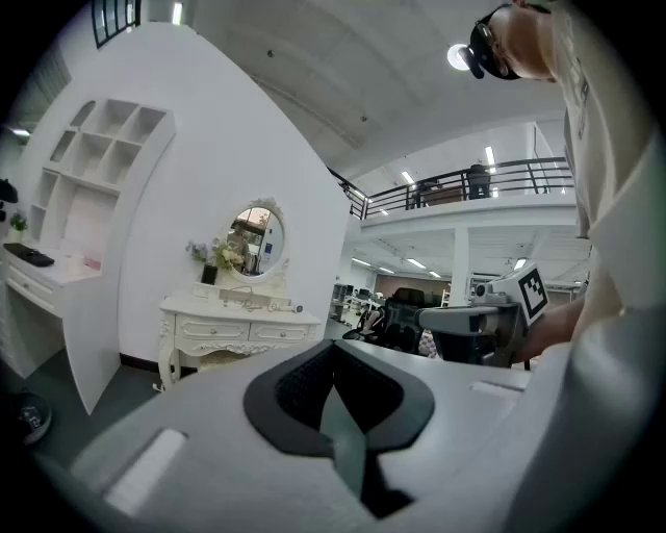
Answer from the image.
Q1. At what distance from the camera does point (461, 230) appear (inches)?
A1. 93.2

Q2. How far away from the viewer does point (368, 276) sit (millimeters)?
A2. 6634

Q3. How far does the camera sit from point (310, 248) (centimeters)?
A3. 157.1

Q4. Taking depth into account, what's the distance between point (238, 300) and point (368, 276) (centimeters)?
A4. 599.1

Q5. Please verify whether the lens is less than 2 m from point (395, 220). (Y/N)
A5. N

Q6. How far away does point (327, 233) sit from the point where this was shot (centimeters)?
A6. 171.0

